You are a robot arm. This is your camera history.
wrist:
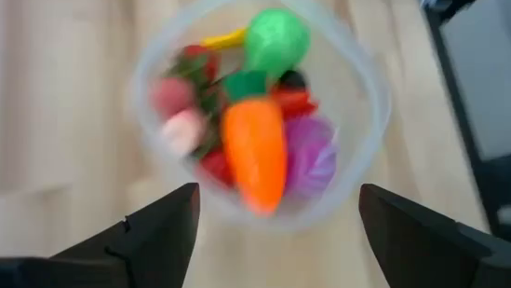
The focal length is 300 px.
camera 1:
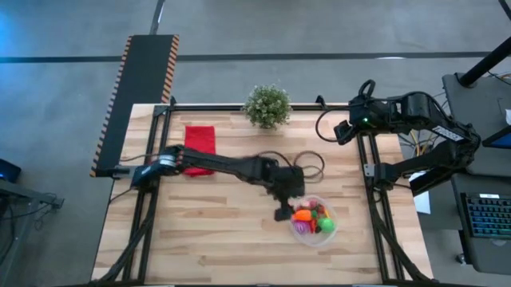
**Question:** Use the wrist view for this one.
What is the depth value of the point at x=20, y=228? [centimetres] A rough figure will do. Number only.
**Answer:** 15

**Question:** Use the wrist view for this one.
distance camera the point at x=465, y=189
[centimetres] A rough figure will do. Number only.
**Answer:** 23

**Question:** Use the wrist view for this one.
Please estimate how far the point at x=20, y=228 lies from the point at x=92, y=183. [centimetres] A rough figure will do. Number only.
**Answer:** 4

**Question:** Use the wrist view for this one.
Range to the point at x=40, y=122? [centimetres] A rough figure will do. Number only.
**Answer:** 16

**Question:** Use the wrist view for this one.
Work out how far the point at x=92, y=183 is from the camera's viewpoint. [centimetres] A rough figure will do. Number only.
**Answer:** 16

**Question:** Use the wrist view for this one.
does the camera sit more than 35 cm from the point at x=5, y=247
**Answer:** No

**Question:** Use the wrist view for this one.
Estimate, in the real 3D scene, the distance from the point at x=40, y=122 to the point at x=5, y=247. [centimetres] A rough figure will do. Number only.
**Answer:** 6

